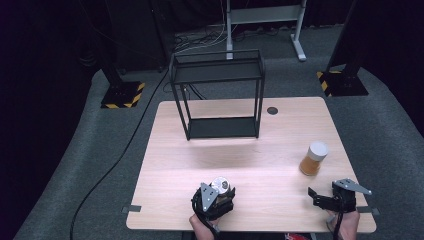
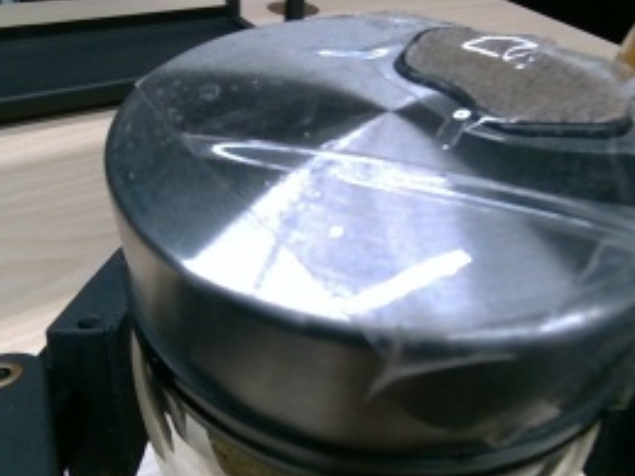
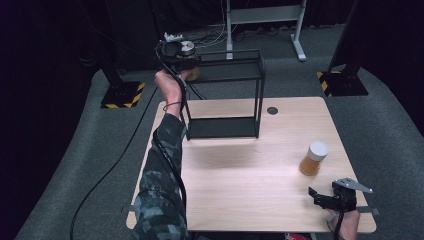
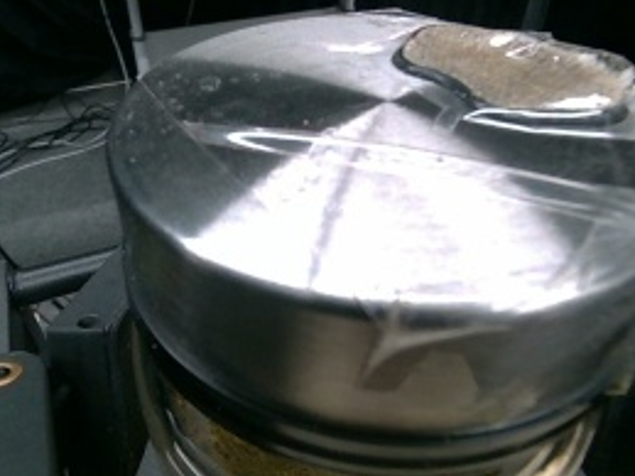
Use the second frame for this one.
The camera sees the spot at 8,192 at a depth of 24.9cm.
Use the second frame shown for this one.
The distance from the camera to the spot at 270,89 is 7.1cm.
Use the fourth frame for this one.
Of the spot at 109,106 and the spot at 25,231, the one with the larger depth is the spot at 109,106.
